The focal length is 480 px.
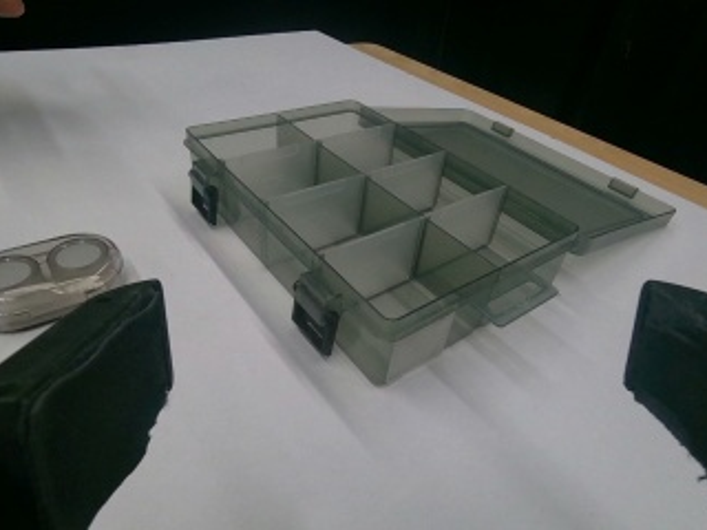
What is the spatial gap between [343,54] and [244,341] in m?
0.488

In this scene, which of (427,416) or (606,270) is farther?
(606,270)

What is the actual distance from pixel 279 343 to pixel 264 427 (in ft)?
0.142

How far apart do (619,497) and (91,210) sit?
0.304m

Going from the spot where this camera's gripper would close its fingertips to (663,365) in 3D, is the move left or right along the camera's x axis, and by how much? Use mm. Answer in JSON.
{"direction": "right", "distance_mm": 41}

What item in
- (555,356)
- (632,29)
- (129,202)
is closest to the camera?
(555,356)

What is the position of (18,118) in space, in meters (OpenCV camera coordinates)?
(-0.264, -0.116, 0.378)

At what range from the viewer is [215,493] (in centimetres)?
16.3

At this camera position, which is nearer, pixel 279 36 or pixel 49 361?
pixel 49 361

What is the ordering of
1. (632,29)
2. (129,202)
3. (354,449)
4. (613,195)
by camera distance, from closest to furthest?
1. (354,449)
2. (129,202)
3. (613,195)
4. (632,29)

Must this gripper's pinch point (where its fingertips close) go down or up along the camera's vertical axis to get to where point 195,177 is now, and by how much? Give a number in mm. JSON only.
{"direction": "up", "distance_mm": 56}

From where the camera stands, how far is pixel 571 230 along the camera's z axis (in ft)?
0.780

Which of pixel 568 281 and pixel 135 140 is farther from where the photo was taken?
pixel 135 140

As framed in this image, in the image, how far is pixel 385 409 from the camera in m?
0.196

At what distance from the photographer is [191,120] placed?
0.406 m

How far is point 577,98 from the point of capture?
1437 millimetres

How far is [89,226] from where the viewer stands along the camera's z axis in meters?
0.275

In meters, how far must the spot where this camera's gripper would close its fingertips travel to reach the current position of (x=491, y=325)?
0.145

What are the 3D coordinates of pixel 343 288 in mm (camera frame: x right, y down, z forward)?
(-4, 9, 188)

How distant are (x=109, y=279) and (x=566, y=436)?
0.214 metres

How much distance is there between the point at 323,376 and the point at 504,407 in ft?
0.256

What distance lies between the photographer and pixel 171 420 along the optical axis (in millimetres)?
183

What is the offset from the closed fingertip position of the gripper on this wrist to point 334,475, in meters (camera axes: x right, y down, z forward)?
(-0.016, 0.069, 0.059)

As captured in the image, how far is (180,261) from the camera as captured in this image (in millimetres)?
257

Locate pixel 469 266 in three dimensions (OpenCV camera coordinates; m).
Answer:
(0.054, 0.001, 0.222)

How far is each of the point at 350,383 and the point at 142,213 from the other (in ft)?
0.567

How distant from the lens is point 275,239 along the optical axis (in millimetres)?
234
